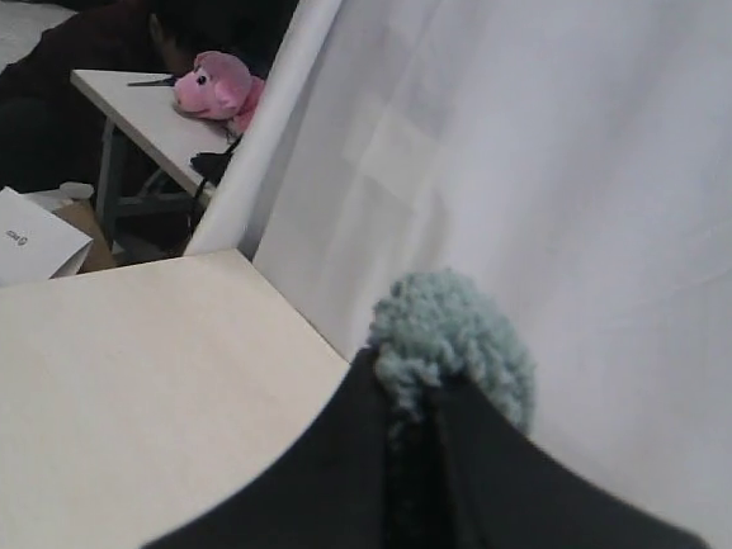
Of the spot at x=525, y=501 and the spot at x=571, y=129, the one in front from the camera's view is the spot at x=525, y=501.
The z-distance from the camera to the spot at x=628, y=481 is 21.4 inches.
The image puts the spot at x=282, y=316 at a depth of 30.5 inches.
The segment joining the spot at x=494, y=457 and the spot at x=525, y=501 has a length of 0.5 inches.
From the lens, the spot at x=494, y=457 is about 3.0 inches away.
